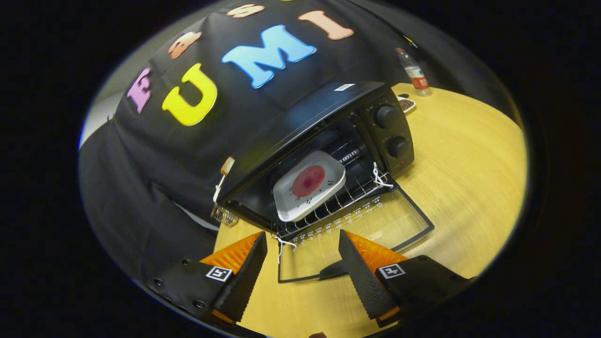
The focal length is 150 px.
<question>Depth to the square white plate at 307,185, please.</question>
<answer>Approx. 28.1 centimetres.</answer>
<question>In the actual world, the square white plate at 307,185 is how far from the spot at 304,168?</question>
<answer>Approx. 6.0 centimetres.</answer>
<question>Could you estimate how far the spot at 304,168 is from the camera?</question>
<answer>Approx. 32.6 centimetres.</answer>
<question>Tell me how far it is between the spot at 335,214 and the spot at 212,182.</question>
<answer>Approx. 77.4 centimetres.</answer>
